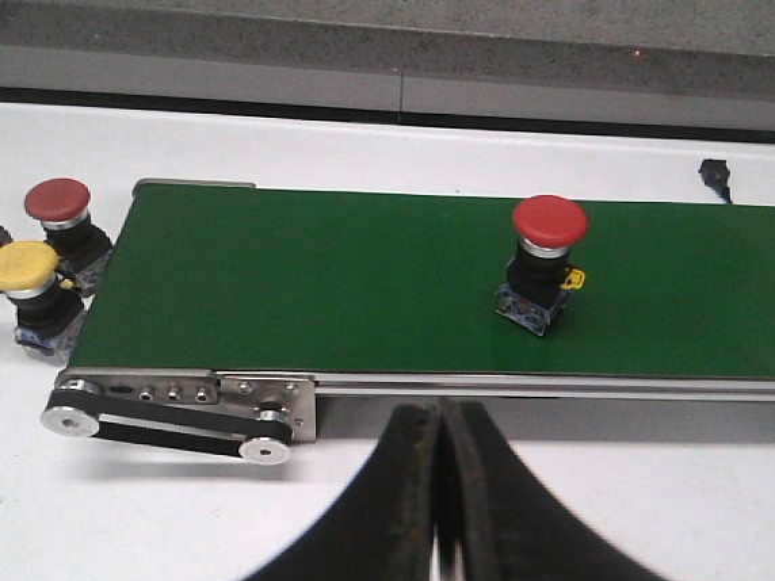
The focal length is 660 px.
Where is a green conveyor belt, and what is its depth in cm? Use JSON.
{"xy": [226, 276], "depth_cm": 39.7}
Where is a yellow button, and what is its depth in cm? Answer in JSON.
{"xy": [29, 263], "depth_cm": 38.2}
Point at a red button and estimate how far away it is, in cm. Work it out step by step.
Position in the image: (552, 222)
Opposite edges: (514, 222), (588, 222)
Size in pixels = 588 - 514 = 74 px
Physical size ~ 3.8 cm
Depth = focal length * physical size / size in pixels = 660 * 3.8 / 74 = 33.9 cm
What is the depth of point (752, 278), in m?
0.432
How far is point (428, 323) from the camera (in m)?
0.386
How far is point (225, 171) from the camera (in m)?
0.566
